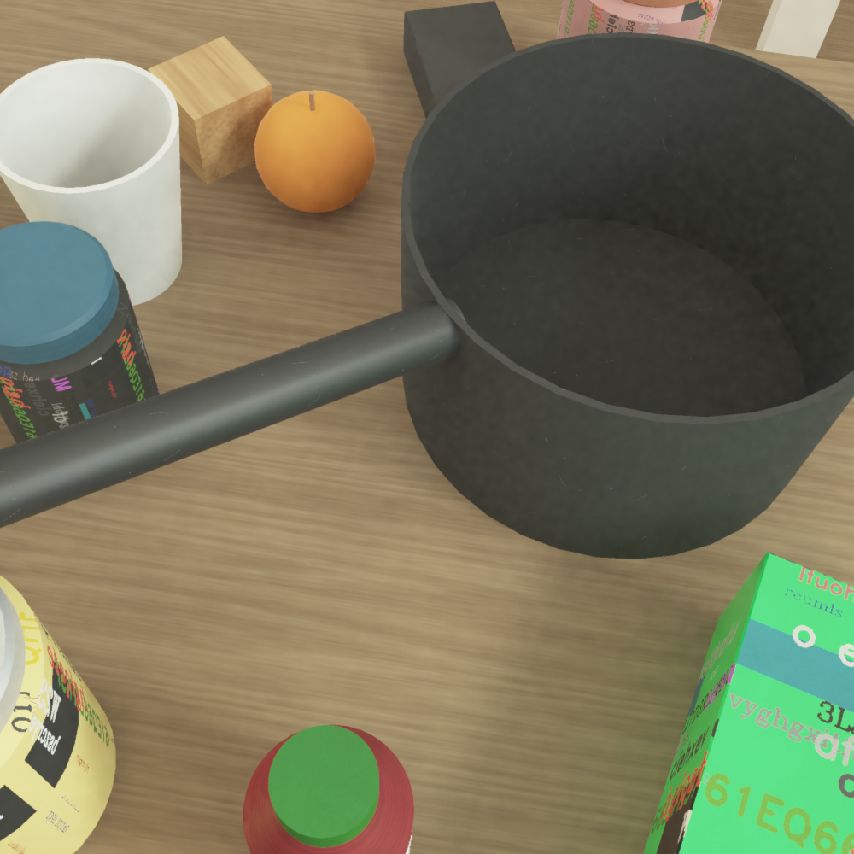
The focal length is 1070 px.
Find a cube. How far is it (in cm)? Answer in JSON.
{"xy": [216, 107], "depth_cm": 53.1}
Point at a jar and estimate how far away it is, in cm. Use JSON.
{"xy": [65, 331], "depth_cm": 38.3}
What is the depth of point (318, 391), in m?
0.357
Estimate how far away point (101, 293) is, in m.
0.391
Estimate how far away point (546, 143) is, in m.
0.507
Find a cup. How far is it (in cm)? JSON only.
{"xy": [95, 146], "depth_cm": 51.0}
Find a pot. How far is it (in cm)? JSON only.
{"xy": [590, 279], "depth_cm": 53.6}
